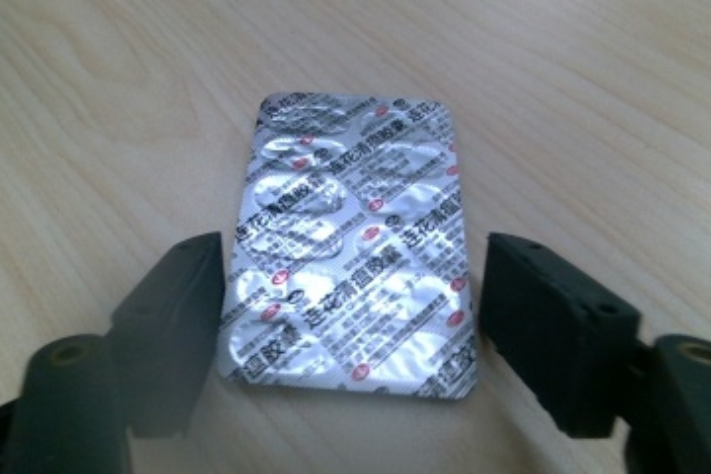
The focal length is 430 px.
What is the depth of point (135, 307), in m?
0.069
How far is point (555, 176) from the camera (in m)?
0.126
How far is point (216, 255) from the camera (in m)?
0.087
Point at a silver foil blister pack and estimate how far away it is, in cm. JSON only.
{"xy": [348, 309], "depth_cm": 9.8}
